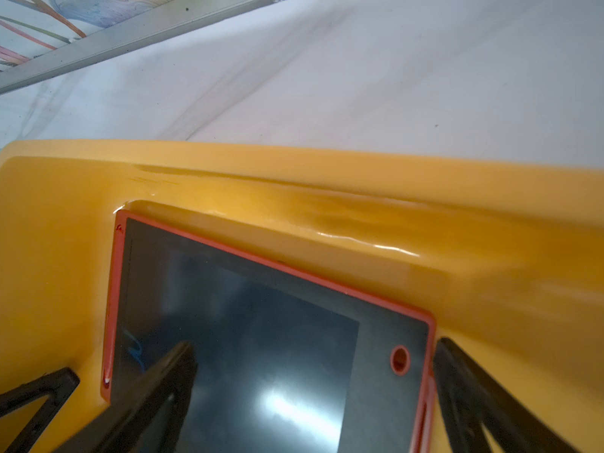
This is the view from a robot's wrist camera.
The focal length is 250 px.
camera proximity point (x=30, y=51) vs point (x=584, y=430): Point (x=584, y=430)
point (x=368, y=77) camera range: 122 mm
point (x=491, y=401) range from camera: 69 mm
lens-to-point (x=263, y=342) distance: 137 mm
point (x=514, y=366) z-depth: 93 mm
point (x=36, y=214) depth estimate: 167 mm
